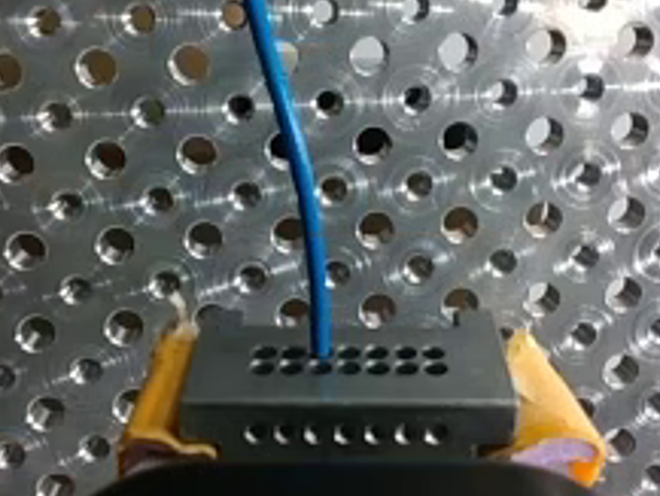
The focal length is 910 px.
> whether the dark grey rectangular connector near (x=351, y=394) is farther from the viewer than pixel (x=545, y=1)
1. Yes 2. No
2. No
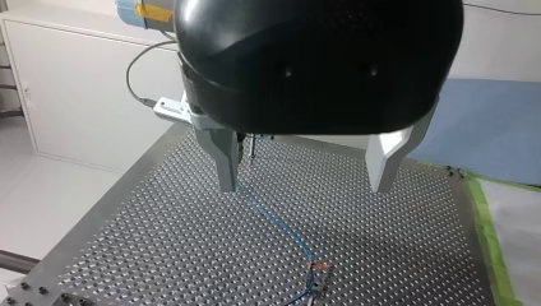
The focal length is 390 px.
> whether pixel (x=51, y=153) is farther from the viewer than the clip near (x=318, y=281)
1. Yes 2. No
1. Yes
